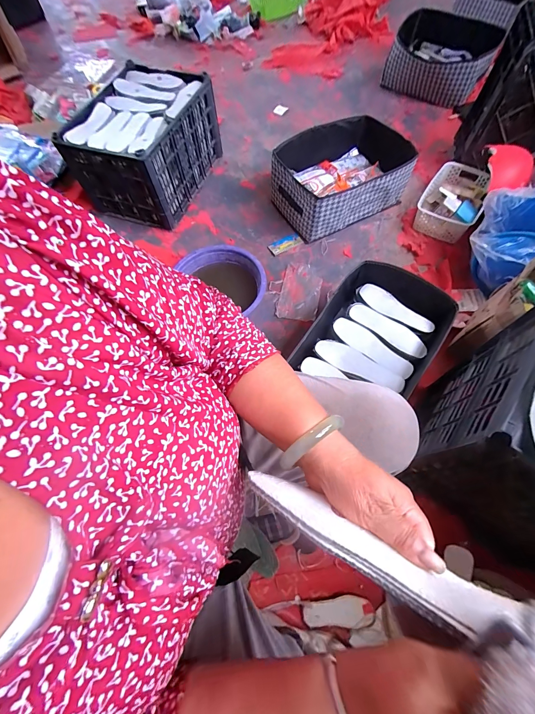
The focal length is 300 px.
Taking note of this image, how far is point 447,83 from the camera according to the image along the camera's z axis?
137.0cm

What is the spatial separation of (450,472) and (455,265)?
2.645 feet

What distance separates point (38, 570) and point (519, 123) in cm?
160.2

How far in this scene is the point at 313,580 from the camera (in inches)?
27.12

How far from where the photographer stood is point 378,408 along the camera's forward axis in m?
0.384

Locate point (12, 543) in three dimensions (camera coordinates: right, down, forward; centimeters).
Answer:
(-12.6, 9.2, 14.9)

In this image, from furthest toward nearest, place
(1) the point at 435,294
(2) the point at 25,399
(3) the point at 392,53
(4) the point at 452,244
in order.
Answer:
(3) the point at 392,53 > (4) the point at 452,244 > (1) the point at 435,294 > (2) the point at 25,399

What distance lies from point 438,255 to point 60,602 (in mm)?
1250

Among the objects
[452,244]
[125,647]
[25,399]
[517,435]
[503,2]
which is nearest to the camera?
[25,399]

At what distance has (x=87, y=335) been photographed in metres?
0.177

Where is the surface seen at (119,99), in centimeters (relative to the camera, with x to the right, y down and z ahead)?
(-58.2, -101.2, 118.6)

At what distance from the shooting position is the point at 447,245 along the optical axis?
1.083 m

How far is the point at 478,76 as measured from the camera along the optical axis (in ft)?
4.335

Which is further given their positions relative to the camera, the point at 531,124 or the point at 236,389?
the point at 531,124

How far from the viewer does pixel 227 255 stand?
0.996 metres

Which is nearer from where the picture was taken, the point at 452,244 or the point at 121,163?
the point at 121,163

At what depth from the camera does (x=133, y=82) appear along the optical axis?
118.4 centimetres

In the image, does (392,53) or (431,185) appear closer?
(431,185)

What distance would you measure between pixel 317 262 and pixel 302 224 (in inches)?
5.57

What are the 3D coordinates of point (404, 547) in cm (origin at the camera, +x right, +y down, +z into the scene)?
(10.5, 14.6, 23.1)

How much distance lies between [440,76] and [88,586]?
2037mm

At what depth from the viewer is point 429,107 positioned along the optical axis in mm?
1435

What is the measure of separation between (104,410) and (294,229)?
107.0 centimetres
